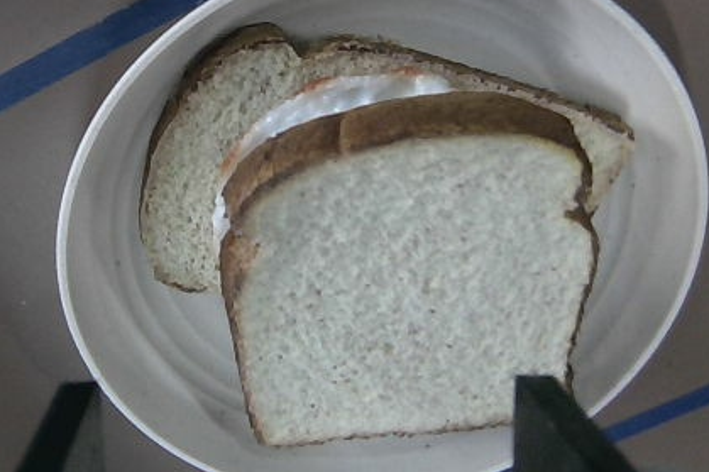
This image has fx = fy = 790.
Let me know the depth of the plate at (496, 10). 22.5 centimetres
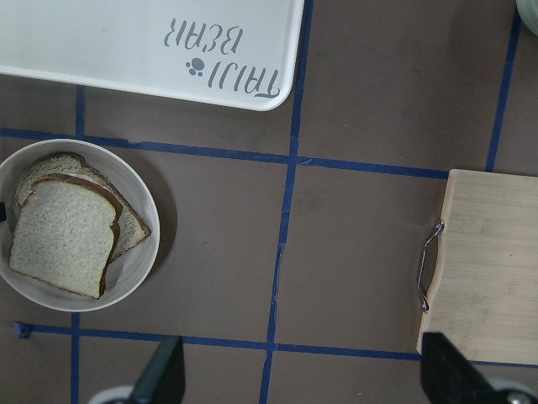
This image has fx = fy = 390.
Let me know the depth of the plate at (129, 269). 47.0 centimetres
